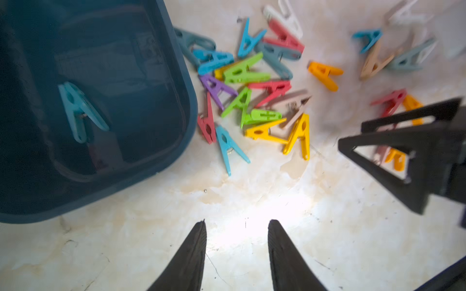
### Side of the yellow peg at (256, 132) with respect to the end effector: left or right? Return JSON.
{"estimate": "right"}

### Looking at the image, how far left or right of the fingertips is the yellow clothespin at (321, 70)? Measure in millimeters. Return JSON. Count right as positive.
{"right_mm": 122}

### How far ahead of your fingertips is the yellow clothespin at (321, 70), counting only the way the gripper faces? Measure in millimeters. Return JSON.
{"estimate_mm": 181}

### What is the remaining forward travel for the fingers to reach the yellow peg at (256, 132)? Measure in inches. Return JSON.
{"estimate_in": 4.7}

